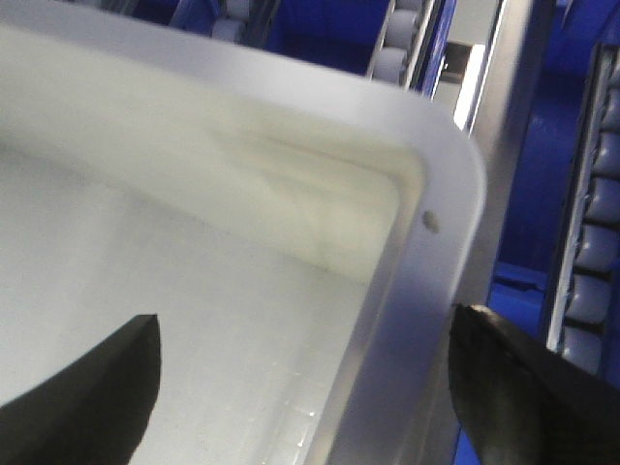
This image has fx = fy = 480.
[INFO] front-most of point 273,75, point 162,193: Point 273,75
[INFO] depth at point 230,288: 0.351 m
[INFO] camera range to point 260,381: 0.326 m
